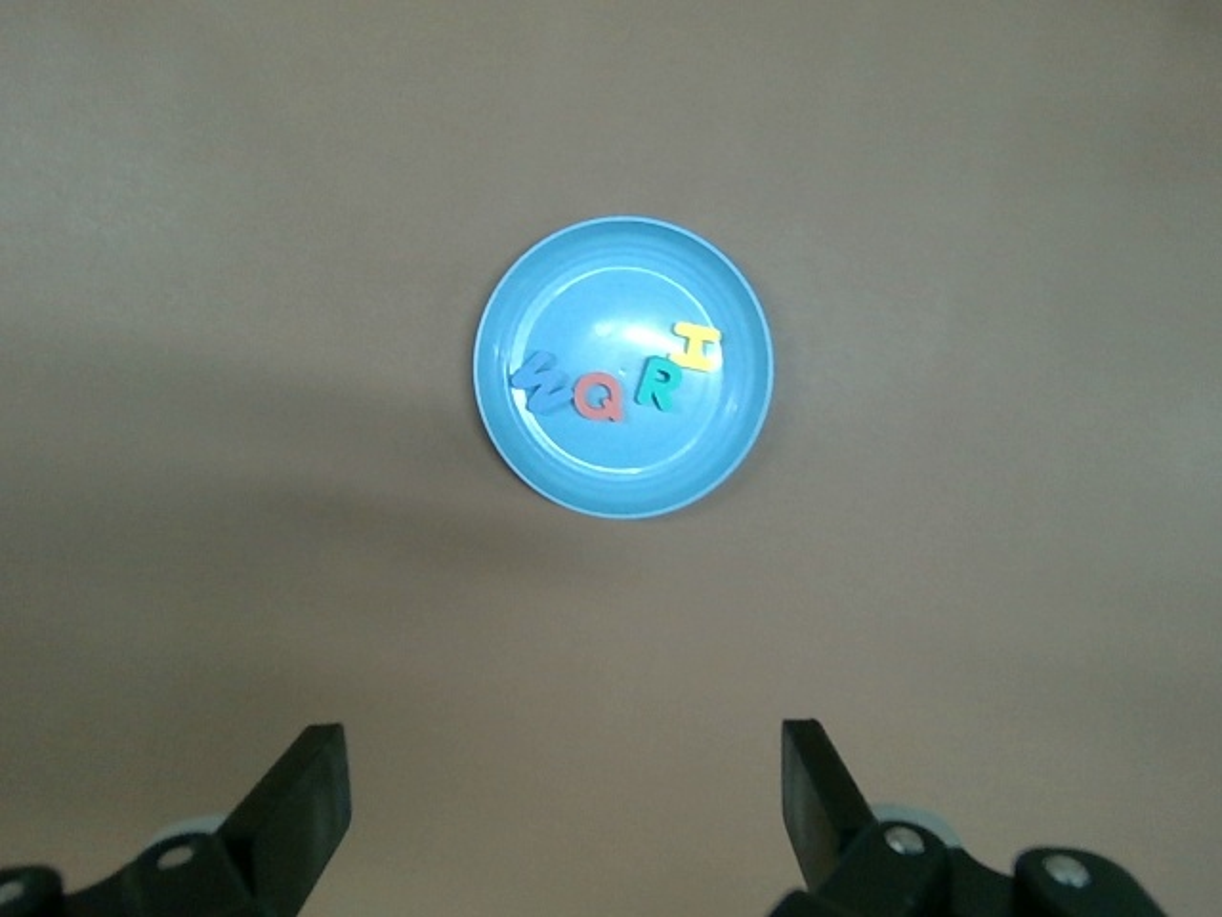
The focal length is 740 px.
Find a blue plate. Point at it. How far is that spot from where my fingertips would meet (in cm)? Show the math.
Where the fingertips would meet: at (566, 730), depth ≈ 16.4 cm
Blue plate: at (625, 344), depth ≈ 50.5 cm
Ahead = object depth − fingertip depth = 50.5 − 16.4 = 34.1 cm
Right of the fingertips ≈ 1.8 cm
Down from the fingertips ≈ -13.9 cm
Straight-line distance = √(ahead² + right² + down²) = √(34.1² + 1.8² + (-13.9)²) = 36.9 cm
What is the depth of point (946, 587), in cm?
53.9
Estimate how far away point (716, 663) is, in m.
0.538
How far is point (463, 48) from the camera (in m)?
0.478
